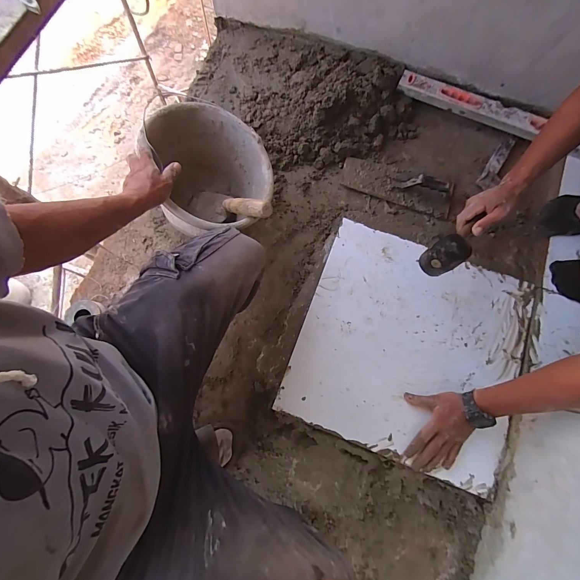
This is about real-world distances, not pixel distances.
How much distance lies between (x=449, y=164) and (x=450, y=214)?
0.16 m

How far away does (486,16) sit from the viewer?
2.394ft

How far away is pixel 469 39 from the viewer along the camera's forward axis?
2.574 ft

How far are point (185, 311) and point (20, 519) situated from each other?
0.31 meters

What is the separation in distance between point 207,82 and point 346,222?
2.065 ft

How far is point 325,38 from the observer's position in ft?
2.97

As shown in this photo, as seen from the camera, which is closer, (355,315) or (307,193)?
(355,315)

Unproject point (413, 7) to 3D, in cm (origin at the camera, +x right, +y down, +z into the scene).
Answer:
(31.0, -71.3, 76.2)

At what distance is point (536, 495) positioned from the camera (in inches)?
23.36

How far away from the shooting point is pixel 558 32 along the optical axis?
707 millimetres

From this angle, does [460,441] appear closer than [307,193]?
Yes

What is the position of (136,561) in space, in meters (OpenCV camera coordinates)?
(-0.192, 0.340, 0.386)

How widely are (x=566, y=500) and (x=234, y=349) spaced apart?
67.1 cm

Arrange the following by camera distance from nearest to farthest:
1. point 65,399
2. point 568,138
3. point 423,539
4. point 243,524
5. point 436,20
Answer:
point 65,399 → point 243,524 → point 568,138 → point 423,539 → point 436,20

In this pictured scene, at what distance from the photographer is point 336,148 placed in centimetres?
84.4

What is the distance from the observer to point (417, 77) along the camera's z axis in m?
0.87

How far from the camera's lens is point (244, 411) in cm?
71.0

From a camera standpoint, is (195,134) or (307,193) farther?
(307,193)

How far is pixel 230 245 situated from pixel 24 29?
2.493ft

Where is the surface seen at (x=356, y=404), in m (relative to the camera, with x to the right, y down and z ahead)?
(0.148, 0.256, 0.699)

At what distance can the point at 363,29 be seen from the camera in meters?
0.84

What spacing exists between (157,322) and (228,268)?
0.462 feet

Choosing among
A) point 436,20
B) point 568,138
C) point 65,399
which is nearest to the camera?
point 65,399
